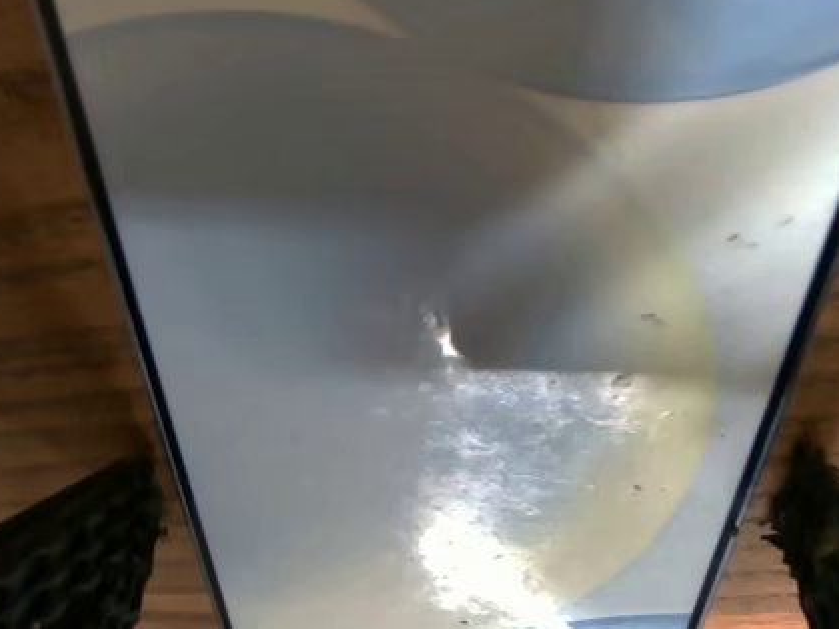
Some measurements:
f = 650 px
- How far sideways, vertically and forward or back is the phone located at (478, 136) from the tool tip? Report lengths in inches. Roughly is fine. Tell me briefly.
- 0 inches to the right, 2 inches up and 0 inches back from the fingertips.
